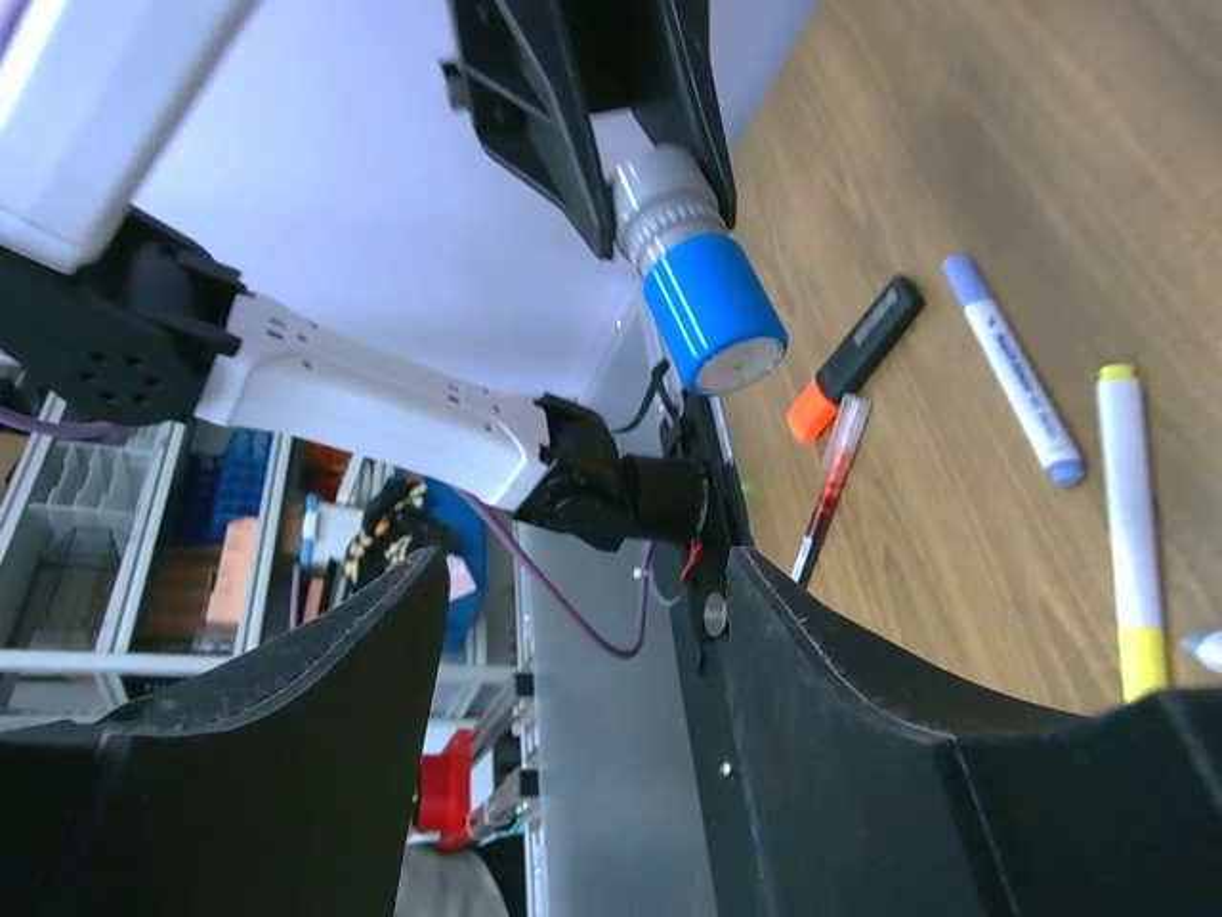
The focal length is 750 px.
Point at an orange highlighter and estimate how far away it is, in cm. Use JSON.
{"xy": [888, 316], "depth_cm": 37.9}
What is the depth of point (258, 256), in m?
0.70
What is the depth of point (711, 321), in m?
0.17
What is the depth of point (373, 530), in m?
2.01
